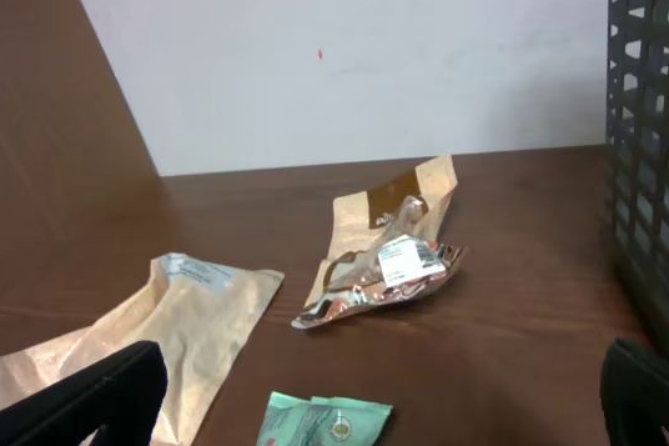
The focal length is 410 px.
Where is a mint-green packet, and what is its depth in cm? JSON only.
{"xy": [322, 421], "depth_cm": 23.2}
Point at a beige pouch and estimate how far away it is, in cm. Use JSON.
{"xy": [195, 310], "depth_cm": 34.8}
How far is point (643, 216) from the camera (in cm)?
26.9
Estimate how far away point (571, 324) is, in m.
0.308
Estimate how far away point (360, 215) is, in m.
0.485
